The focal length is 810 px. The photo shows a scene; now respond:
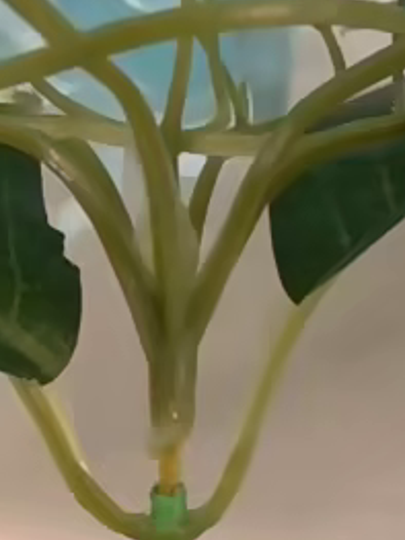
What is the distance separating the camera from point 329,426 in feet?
0.526

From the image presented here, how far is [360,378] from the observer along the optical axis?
161 millimetres

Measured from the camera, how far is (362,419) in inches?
6.39

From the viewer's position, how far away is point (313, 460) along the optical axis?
0.160 m

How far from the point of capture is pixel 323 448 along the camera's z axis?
0.524 ft
